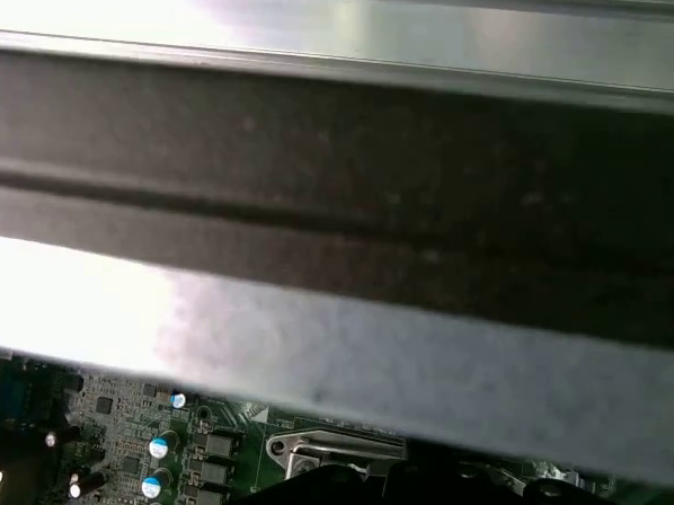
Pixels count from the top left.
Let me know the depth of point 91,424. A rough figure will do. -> Roughly 0.18 m.
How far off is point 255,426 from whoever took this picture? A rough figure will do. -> Roughly 0.17 m.
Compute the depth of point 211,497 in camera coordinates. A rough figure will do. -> Roughly 0.16 m.
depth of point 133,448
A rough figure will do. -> Roughly 0.18 m.
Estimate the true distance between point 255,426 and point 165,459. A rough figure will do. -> Roughly 0.04 m.
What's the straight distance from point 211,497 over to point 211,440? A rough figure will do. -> Roughly 0.02 m.
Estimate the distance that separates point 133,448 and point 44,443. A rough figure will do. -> Roughly 0.04 m.
